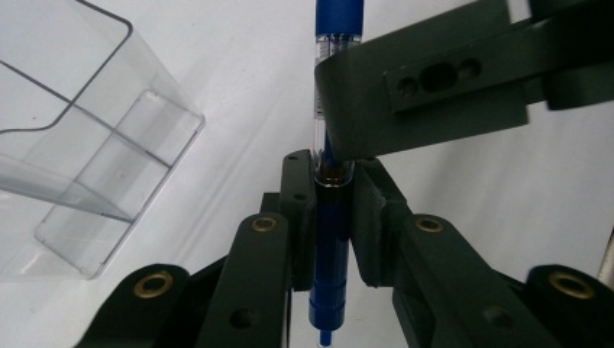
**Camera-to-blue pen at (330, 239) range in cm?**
10.2 centimetres

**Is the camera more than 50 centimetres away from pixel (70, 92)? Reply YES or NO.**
NO

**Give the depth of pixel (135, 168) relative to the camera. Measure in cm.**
17.8 centimetres

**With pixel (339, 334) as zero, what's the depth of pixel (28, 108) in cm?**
5.9 centimetres

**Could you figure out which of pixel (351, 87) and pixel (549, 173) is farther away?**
Pixel (549, 173)

